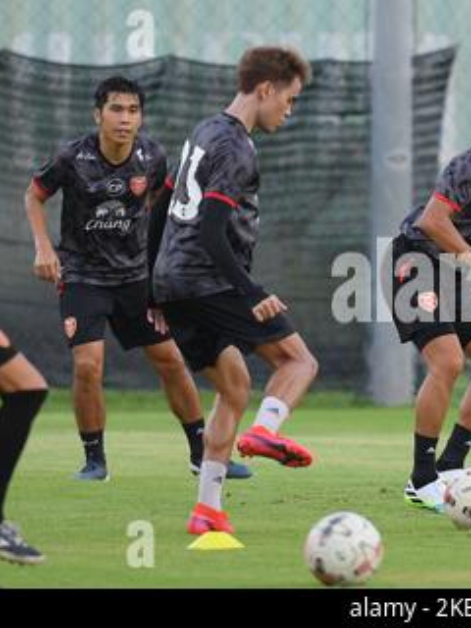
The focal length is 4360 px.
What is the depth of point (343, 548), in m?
15.76
